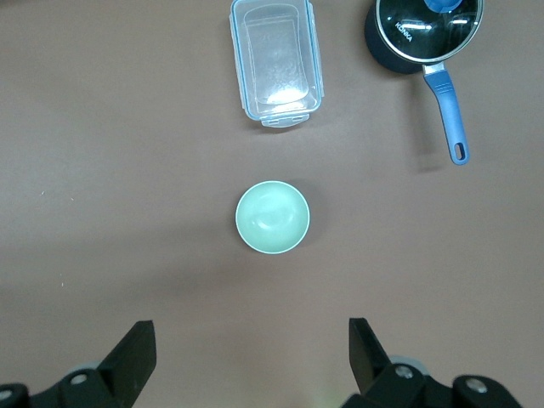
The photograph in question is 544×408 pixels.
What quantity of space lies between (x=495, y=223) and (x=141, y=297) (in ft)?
2.361

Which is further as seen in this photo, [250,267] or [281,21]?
[250,267]

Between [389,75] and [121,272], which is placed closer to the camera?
[389,75]

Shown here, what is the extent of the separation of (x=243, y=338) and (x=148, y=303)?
207 millimetres

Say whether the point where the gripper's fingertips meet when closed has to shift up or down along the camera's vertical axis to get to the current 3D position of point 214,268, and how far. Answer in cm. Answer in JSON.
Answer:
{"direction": "down", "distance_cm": 6.6}

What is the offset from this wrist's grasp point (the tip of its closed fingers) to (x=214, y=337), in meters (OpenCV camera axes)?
(-0.111, 0.210, 0.508)

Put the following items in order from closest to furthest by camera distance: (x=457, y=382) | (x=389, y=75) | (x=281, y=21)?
(x=457, y=382), (x=281, y=21), (x=389, y=75)

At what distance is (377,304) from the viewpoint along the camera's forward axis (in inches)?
25.99

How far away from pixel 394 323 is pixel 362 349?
0.608 metres

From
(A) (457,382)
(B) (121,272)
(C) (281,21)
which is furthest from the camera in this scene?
(B) (121,272)

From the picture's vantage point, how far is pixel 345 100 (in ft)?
2.027

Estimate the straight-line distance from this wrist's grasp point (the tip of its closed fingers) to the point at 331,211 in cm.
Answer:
49.8

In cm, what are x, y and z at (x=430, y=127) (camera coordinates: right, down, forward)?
(29.7, -14.7, 62.1)

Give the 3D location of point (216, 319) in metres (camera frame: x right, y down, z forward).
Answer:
(-0.118, 0.232, 0.667)

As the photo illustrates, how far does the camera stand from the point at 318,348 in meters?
0.672

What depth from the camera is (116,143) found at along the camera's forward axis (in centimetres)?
63.0

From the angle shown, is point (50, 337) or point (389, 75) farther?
point (50, 337)

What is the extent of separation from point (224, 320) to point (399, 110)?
536 mm

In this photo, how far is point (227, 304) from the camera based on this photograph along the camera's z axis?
66.4cm

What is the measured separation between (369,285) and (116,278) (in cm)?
50.8

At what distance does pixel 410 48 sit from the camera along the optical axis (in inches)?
21.18

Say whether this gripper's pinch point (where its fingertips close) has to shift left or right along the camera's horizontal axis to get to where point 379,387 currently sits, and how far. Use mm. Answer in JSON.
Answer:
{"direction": "right", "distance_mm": 43}

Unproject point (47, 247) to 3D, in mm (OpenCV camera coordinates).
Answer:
(-456, 85, 655)

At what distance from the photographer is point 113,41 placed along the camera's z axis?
0.608 meters

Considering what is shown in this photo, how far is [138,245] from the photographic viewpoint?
65.3 centimetres

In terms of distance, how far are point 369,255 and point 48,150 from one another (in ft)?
2.162

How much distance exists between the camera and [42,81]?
2.027 ft
